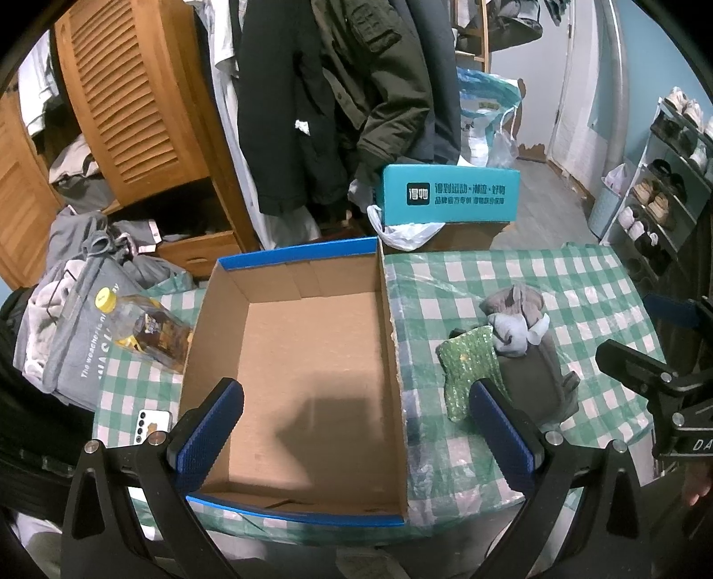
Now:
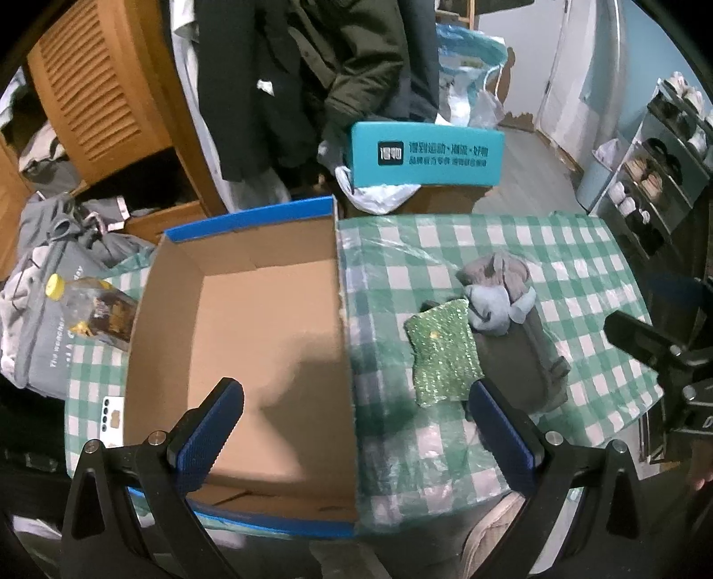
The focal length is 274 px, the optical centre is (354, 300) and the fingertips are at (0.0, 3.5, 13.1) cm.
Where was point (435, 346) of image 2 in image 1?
[464, 367]
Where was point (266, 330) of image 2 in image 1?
[311, 354]
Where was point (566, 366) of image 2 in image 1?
[576, 379]
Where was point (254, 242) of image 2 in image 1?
[302, 273]
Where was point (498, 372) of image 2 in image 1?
[518, 388]
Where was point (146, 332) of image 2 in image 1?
[200, 351]
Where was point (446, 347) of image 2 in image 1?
[473, 368]
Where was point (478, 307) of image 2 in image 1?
[501, 332]
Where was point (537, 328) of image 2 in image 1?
[551, 349]
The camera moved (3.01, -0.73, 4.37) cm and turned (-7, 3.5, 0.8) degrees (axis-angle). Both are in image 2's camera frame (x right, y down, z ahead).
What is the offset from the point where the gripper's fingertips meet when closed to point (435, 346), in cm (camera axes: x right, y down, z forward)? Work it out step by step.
Match in image 1: (464, 367)
Lens distortion: too large to triangulate
Depth ≈ 27.8 cm
Right of the camera ≈ 8.5 cm
Down from the camera ≈ 4.9 cm
From the fingertips = (right, down, depth) - fingertips = (8.5, 4.9, 27.8) - (0.0, 3.5, 13.1) = (8.5, 1.4, 14.7) cm
Between the fingers? no
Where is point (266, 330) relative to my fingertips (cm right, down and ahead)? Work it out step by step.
Match in image 1: (311, 354)
Lens distortion: too large to triangulate
Depth ≈ 33.1 cm
Right of the camera ≈ -11.2 cm
Down from the camera ≈ 3.8 cm
From the fingertips = (right, down, depth) - fingertips = (-11.2, 3.8, 33.1) - (0.0, 3.5, 13.1) = (-11.2, 0.3, 20.0) cm
Between the fingers? no
